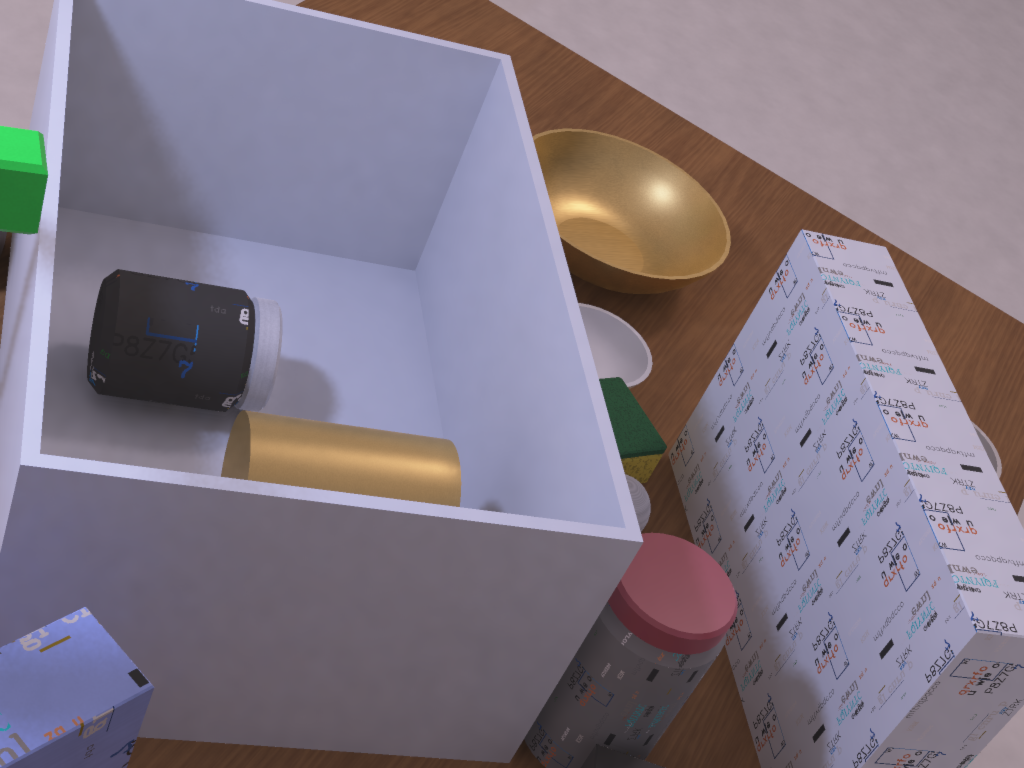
Looking at the jar located at column 183, row 343, how wide is it? (in centimetres)

6.6 cm

How long does the jar located at column 183, row 343 measure from end to end? (in centimetres)

10.0 cm

Estimate, in the real 3D scene, the distance from the bowl located at column 629, row 213 to the jar located at column 183, row 343. (in centimetres)

44.0 cm

